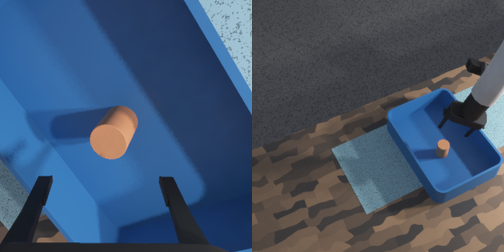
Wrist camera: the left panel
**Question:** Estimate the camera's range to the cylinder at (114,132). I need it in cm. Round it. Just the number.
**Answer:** 20

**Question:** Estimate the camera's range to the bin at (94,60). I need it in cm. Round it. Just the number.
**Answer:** 23

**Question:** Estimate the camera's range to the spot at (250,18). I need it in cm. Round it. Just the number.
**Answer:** 19

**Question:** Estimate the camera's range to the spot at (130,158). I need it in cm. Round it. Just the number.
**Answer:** 26

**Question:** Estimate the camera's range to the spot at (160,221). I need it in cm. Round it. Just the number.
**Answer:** 28

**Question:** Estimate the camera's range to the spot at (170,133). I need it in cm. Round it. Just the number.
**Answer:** 24

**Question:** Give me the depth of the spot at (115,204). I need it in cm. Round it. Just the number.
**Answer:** 29

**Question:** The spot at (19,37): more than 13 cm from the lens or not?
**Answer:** yes

